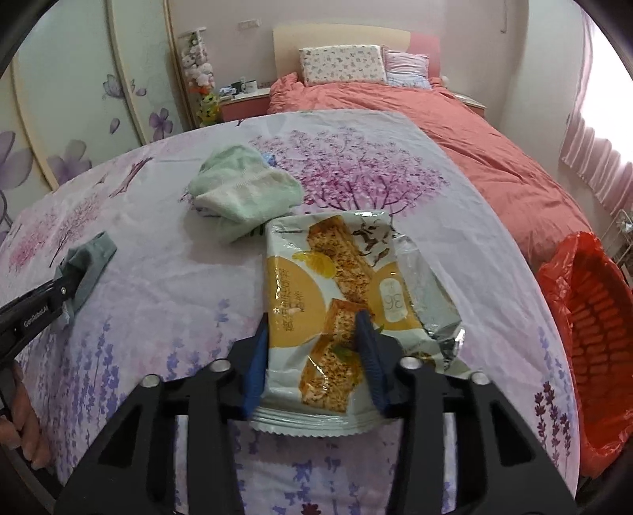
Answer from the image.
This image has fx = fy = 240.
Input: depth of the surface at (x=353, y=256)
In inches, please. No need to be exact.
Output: 5
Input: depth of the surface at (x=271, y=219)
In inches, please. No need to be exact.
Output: 6
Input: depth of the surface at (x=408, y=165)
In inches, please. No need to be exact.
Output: 9
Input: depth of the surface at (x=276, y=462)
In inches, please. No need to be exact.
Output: 3
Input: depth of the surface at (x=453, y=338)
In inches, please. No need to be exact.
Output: 4
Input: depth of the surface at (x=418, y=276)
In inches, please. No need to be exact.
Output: 5
